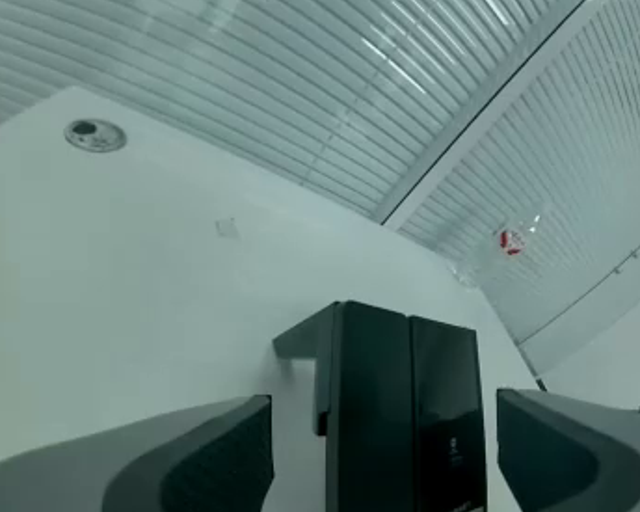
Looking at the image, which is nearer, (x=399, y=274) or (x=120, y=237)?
(x=120, y=237)

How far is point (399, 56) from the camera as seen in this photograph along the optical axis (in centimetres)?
34.6

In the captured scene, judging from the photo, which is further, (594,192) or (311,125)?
(594,192)

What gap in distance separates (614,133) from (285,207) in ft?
2.46

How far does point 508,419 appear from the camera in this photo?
0.06 meters

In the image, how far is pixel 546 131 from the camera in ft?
1.35

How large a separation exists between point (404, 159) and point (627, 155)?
640 millimetres

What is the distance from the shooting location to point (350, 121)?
41.1 centimetres

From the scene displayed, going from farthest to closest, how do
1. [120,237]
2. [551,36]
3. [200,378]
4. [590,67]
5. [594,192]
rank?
[594,192] > [590,67] > [551,36] > [120,237] > [200,378]

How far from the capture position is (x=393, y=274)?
1.331ft

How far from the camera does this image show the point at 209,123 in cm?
38.6

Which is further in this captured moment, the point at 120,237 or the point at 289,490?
the point at 120,237

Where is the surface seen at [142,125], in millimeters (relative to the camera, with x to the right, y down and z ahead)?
(-225, -158, 317)

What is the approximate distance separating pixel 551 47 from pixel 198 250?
55.1 cm

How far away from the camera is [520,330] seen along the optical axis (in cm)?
96.6

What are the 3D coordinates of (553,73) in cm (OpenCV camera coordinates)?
(39.2, -33.2, 33.5)

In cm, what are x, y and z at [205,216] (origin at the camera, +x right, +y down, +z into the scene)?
(-11.5, -3.9, 28.0)

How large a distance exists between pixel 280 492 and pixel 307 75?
0.45 m

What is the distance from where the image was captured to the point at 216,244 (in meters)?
0.26

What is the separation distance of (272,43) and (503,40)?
35.1cm

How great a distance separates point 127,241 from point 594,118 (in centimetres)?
79.4

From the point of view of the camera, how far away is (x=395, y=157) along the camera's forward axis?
1.507 feet

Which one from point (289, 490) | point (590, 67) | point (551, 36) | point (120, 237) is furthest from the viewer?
point (590, 67)
